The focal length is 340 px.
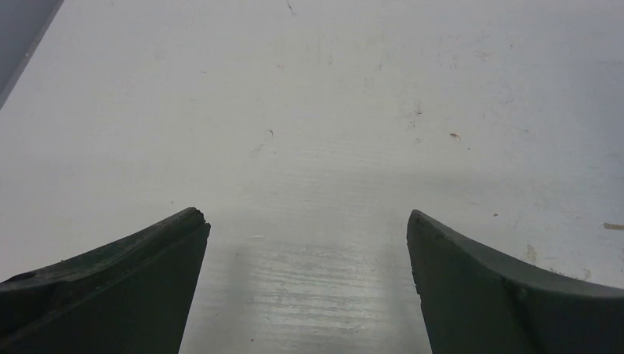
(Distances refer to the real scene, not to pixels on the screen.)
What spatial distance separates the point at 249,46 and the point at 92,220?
0.518 feet

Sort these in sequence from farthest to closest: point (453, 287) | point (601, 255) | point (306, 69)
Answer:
point (306, 69)
point (601, 255)
point (453, 287)

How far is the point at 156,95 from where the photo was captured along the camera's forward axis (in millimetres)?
236

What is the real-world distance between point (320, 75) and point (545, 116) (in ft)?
0.490

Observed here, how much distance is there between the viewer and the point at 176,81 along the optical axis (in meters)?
0.242

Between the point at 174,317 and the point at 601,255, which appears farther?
the point at 601,255

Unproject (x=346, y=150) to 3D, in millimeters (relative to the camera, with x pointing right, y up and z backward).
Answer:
(22, 16, -210)

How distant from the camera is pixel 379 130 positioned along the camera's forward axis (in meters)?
0.216

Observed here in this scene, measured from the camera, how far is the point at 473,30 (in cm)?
25.0

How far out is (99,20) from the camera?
27.4 centimetres

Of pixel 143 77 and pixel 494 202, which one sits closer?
pixel 494 202

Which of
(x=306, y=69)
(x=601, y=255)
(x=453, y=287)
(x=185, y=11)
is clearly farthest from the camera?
(x=185, y=11)

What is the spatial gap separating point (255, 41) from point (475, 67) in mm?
161

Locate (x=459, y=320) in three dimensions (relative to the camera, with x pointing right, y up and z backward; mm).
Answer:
(43, -41, -96)

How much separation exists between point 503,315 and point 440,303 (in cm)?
3.7

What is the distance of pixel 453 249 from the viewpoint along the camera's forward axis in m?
0.101

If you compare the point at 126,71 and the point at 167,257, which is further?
the point at 126,71

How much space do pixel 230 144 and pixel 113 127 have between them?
8.3 centimetres

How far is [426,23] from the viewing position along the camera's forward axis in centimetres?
25.6

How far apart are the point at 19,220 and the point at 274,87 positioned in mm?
174

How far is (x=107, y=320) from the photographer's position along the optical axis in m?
0.077

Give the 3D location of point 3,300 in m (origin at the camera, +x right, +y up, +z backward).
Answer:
(-0.046, -0.019, -0.051)

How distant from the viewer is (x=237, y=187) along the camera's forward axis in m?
0.203
